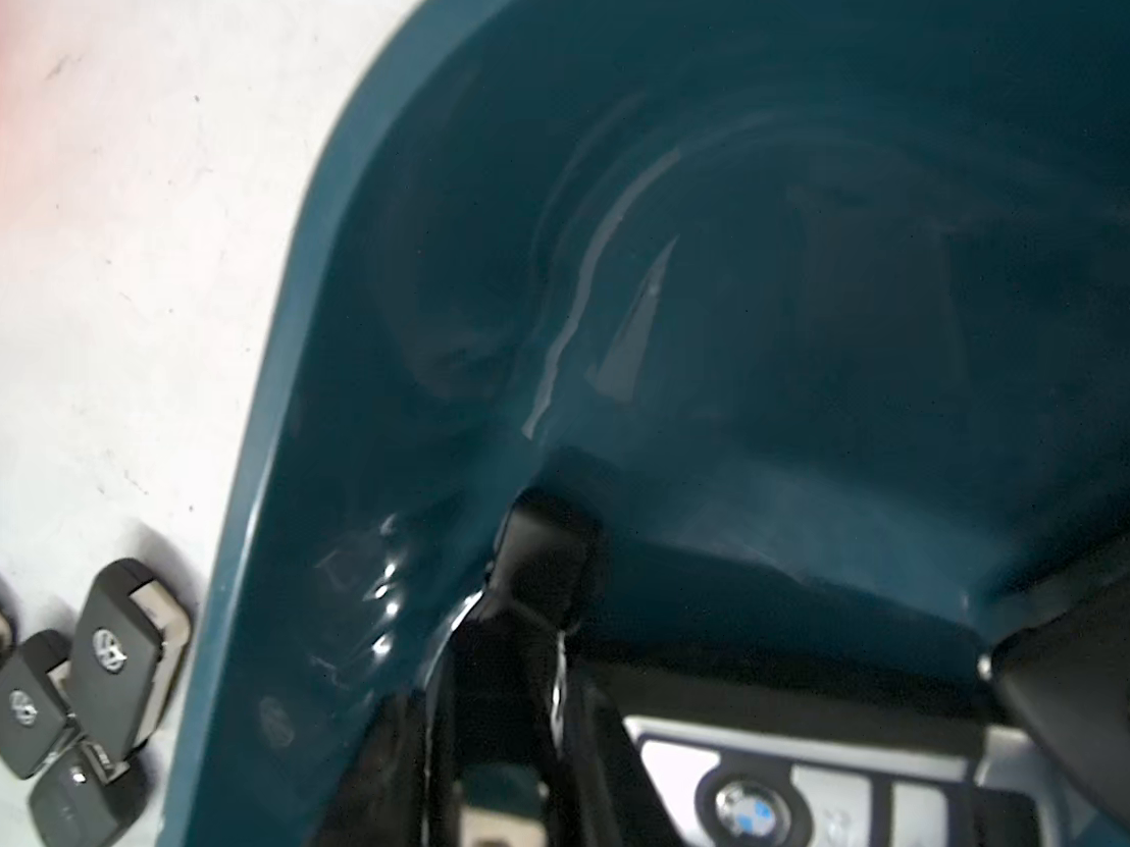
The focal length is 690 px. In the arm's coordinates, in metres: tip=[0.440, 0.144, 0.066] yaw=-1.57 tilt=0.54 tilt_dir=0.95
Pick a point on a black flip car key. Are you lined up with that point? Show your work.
Black flip car key: at (131, 634)
Spot straight below the gripper: (577, 602)
Error right in the image: about -0.138 m
Error up in the image: about -0.047 m
Image right, in the arm's axes = (cos(yaw), sin(yaw)) = (cos(-1.57), sin(-1.57)) = (0.001, -1.000)
Image up, in the arm's axes = (-sin(yaw), cos(yaw)) = (1.000, 0.001)
Move = error right * image right + error up * image up = -0.138 * (0.001, -1.000) + (-0.047) * (1.000, 0.001) = (-0.047, 0.138) m
Target = tip + move = (0.440, 0.144) + (-0.047, 0.138) = (0.393, 0.282) m
Distance to move = sqrt((-0.047)^2 + 0.138^2) = 0.146 m
Lined up (within 0.02 m)? 0.146 >= 0.02, so no
